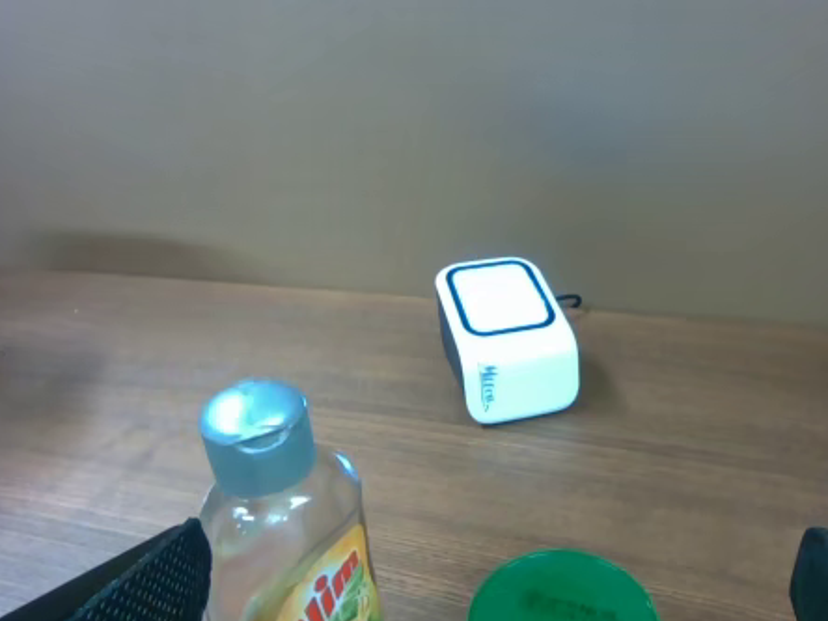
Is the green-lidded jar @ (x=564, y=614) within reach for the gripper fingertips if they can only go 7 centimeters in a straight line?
no
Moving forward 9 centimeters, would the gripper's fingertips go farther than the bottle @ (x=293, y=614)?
yes
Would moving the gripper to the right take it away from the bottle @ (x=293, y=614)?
yes
